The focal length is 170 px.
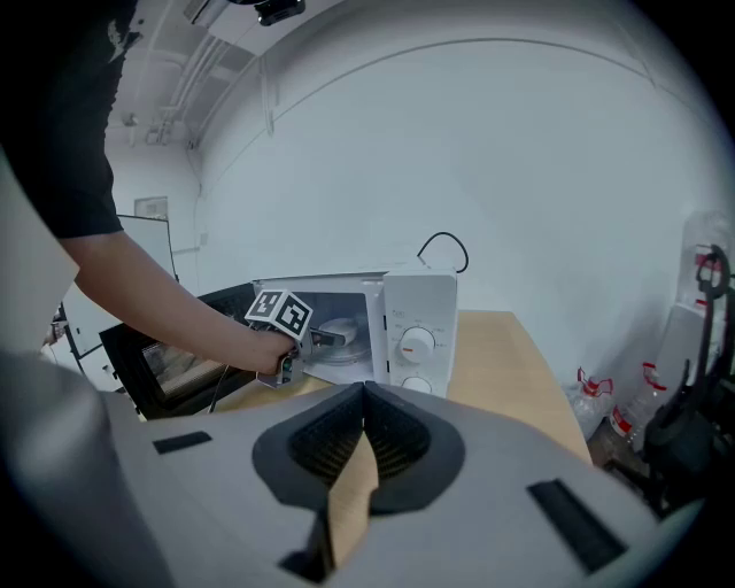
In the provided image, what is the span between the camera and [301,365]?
290 mm

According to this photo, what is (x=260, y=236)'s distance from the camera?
3.716 ft

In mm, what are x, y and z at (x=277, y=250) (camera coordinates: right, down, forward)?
(-605, -292, 1084)

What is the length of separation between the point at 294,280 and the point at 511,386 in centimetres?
46.5

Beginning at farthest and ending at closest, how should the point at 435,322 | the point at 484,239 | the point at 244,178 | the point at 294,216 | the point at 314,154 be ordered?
1. the point at 244,178
2. the point at 294,216
3. the point at 314,154
4. the point at 484,239
5. the point at 435,322

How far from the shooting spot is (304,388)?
0.336 metres

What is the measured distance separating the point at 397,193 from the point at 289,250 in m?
0.731

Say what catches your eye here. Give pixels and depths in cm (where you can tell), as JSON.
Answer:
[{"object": "microwave", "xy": [419, 303], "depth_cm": 17.8}, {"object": "bowl", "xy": [337, 327]}]

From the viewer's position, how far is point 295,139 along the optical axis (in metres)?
0.795

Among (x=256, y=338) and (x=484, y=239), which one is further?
(x=484, y=239)

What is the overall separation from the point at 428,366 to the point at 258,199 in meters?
1.435

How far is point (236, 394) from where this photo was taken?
30.6cm

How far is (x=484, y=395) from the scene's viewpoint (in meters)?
0.255

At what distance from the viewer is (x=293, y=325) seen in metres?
0.265

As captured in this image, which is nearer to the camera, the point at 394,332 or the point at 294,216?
the point at 394,332

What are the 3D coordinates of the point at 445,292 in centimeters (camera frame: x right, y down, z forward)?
(7.8, -0.2, 16.2)

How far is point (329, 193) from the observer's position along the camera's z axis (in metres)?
0.803

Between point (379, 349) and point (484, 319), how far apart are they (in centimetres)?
50.3
